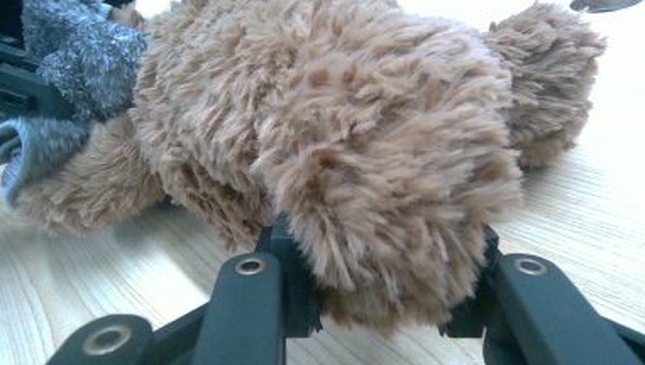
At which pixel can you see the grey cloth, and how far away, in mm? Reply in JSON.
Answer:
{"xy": [82, 59], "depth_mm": 192}

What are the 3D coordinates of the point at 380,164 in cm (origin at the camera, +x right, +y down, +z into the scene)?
(1.1, -0.3, 7.0)

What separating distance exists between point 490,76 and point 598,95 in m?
0.196

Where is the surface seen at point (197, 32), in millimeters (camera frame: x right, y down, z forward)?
(-35, -42, 104)

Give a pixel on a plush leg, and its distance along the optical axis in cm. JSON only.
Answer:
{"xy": [402, 193], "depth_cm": 6.8}

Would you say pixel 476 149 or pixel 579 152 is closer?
pixel 476 149

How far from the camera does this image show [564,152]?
18.9cm

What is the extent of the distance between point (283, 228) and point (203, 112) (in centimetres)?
3.8

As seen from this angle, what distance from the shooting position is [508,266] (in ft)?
0.229

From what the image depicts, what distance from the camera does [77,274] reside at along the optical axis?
237 mm

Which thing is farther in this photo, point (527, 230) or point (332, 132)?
point (527, 230)

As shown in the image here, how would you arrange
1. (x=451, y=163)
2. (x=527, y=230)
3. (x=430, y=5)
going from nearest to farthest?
(x=451, y=163), (x=527, y=230), (x=430, y=5)

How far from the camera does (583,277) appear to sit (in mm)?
138

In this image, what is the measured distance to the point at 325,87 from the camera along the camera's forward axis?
3.11 inches

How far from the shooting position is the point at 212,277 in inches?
7.82

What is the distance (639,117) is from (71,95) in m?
0.300

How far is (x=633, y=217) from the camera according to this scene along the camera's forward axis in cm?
15.0

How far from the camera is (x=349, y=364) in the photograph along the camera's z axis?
142 millimetres

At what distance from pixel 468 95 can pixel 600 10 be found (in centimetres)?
32.1
